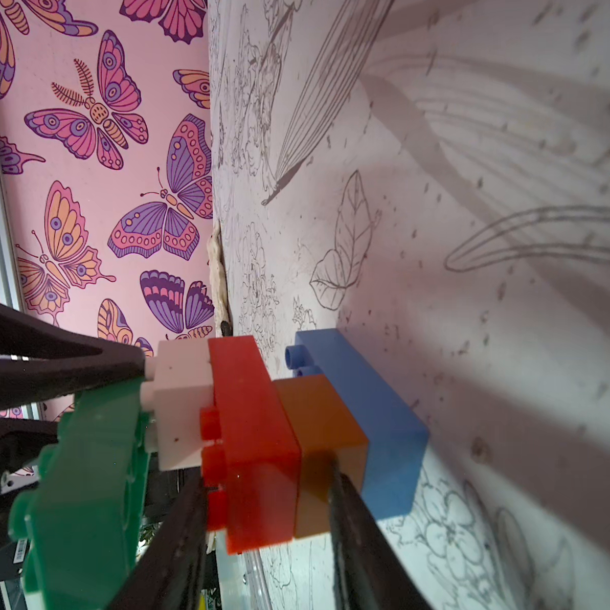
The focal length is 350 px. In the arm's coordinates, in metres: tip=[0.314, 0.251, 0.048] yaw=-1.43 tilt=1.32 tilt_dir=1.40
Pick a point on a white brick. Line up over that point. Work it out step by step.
White brick: pixel (181, 404)
Going straight down, the gripper lands at: (270, 497)
Error right in the image ≈ -0.026 m
Error up in the image ≈ 0.017 m
Image right, in the arm's axes = (cos(yaw), sin(yaw)) = (cos(-1.43), sin(-1.43)) = (0.140, -0.990)
Image up, in the arm's axes = (-sin(yaw), cos(yaw)) = (0.990, 0.140)
Move = error right × image right + error up × image up = -0.026 × (0.140, -0.990) + 0.017 × (0.990, 0.140) = (0.013, 0.028) m
New position = tip + move = (0.314, 0.251) + (0.013, 0.028) = (0.327, 0.279) m
Length of the move = √(0.013² + 0.028²) = 0.031 m
Already lined up (within 0.02 m)? 0.031 ≥ 0.02, so no
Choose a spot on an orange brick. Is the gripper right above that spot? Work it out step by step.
Orange brick: pixel (321, 420)
Going straight down, the gripper lands at: (270, 497)
Error right in the image ≈ -0.004 m
Error up in the image ≈ 0.018 m
Image right, in the arm's axes = (cos(yaw), sin(yaw)) = (cos(-1.43), sin(-1.43)) = (0.140, -0.990)
Image up, in the arm's axes = (-sin(yaw), cos(yaw)) = (0.990, 0.140)
Move = error right × image right + error up × image up = -0.004 × (0.140, -0.990) + 0.018 × (0.990, 0.140) = (0.017, 0.006) m
New position = tip + move = (0.314, 0.251) + (0.017, 0.006) = (0.331, 0.257) m
Length of the move = √(0.017² + 0.006²) = 0.018 m
Lined up (within 0.02 m)? 0.018 < 0.02, so yes
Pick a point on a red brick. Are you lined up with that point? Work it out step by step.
Red brick: pixel (253, 425)
Going straight down, the gripper lands at: (270, 497)
Error right in the image ≈ -0.006 m
Error up in the image ≈ 0.018 m
Image right, in the arm's axes = (cos(yaw), sin(yaw)) = (cos(-1.43), sin(-1.43)) = (0.140, -0.990)
Image up, in the arm's axes = (-sin(yaw), cos(yaw)) = (0.990, 0.140)
Move = error right × image right + error up × image up = -0.006 × (0.140, -0.990) + 0.018 × (0.990, 0.140) = (0.017, 0.008) m
New position = tip + move = (0.314, 0.251) + (0.017, 0.008) = (0.331, 0.259) m
Length of the move = √(0.017² + 0.008²) = 0.019 m
Lined up (within 0.02 m)? 0.019 < 0.02, so yes
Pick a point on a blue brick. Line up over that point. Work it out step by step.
Blue brick: pixel (363, 398)
Going straight down, the gripper lands at: (270, 497)
Error right in the image ≈ -0.009 m (as if seen from straight overhead; perspective puts the point's pixel right of the landing spot)
Error up in the image ≈ 0.020 m
Image right, in the arm's axes = (cos(yaw), sin(yaw)) = (cos(-1.43), sin(-1.43)) = (0.140, -0.990)
Image up, in the arm's axes = (-sin(yaw), cos(yaw)) = (0.990, 0.140)
Move = error right × image right + error up × image up = -0.009 × (0.140, -0.990) + 0.020 × (0.990, 0.140) = (0.019, 0.012) m
New position = tip + move = (0.314, 0.251) + (0.019, 0.012) = (0.333, 0.263) m
Length of the move = √(0.019² + 0.012²) = 0.022 m
Already lined up (within 0.02 m)? 0.022 ≥ 0.02, so no
